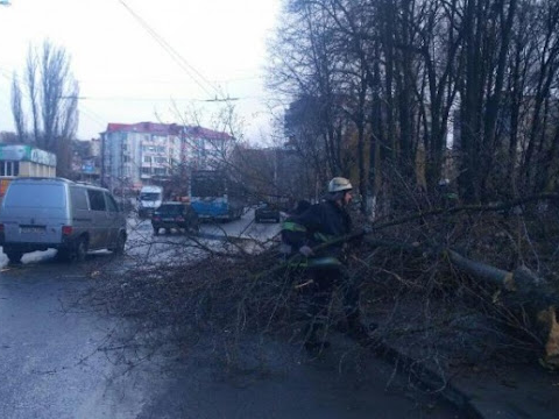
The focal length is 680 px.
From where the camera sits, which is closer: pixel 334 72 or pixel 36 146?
pixel 334 72

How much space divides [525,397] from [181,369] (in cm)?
318

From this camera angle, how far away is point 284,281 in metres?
7.94

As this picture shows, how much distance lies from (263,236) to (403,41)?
13.6m

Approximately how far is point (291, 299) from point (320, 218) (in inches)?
40.9

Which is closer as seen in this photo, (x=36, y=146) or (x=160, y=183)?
(x=160, y=183)

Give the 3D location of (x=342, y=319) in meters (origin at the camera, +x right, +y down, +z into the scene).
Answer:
(0.70, 1.21, 7.47)

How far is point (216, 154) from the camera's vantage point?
1099 cm

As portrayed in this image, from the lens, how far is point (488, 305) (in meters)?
6.96

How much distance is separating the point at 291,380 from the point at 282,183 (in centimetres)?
505

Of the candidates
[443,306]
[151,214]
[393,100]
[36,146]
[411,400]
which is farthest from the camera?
[36,146]

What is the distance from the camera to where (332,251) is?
25.3ft

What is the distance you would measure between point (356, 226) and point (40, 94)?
157 ft

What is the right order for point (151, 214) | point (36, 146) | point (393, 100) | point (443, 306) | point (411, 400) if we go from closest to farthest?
point (411, 400)
point (443, 306)
point (151, 214)
point (393, 100)
point (36, 146)

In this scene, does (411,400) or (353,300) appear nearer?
(411,400)

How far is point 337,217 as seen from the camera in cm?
782

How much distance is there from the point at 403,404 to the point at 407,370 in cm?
83

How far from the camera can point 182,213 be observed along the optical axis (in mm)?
10204

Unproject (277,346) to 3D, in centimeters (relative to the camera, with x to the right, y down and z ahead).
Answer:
(-2, 151, 751)

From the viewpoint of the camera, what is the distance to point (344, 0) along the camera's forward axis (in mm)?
23149

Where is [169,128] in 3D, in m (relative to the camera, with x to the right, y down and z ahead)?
(-2.04, -1.50, 12.60)

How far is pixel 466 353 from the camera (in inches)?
255

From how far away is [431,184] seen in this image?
9781mm
